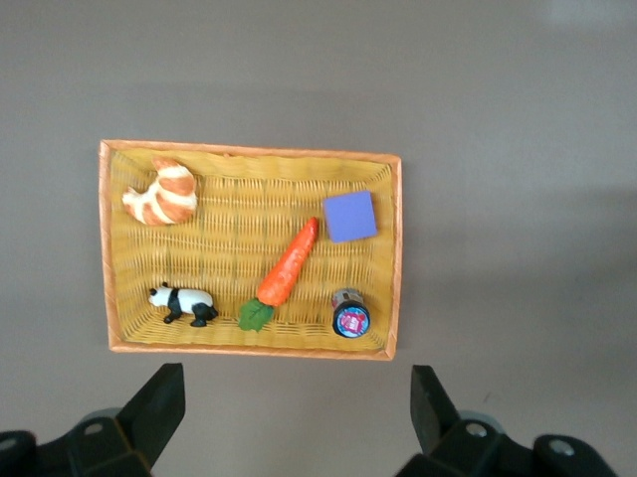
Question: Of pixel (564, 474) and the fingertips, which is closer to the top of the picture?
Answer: the fingertips

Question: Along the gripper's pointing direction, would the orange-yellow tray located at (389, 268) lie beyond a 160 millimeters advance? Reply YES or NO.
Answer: YES

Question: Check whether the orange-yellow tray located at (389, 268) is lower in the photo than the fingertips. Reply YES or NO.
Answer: NO

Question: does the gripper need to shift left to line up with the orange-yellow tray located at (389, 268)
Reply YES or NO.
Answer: NO

